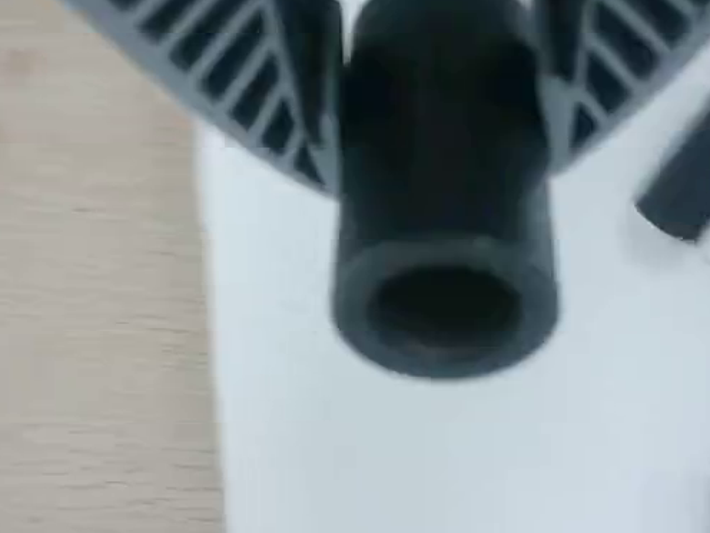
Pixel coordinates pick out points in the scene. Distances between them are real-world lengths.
1. Please estimate how far pixel x=358, y=111 lies from pixel x=508, y=78. Tell me briefly.
The distance of pixel x=358, y=111 from pixel x=508, y=78 is about 2.7 centimeters.
2. From the camera, how far is the spot at x=445, y=248? Use a full sentence.
The spot at x=445, y=248 lies at roughly 9.8 centimeters from the camera.
3. distance from pixel x=471, y=47 to the spot at x=445, y=248? Use a full sentence.
Taking depth into account, pixel x=471, y=47 and the spot at x=445, y=248 are 3.9 centimeters apart.
4. Give me the depth of pixel x=495, y=105. Tell me briefly.
Pixel x=495, y=105 has a depth from the camera of 11.0 centimeters.
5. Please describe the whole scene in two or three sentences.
A dark, hollow cylinder with its open end facing the camera is between two ribbed gripper fingers at the top of the view. Below it is a plain white surface, with light wood-grain showing along the left side. Part of another dark, rod-like object is visible at the right edge, and the picture is somewhat blurry.
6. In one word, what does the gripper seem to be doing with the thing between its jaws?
Holding
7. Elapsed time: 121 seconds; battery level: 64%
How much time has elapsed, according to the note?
121 seconds
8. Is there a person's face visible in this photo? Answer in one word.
No
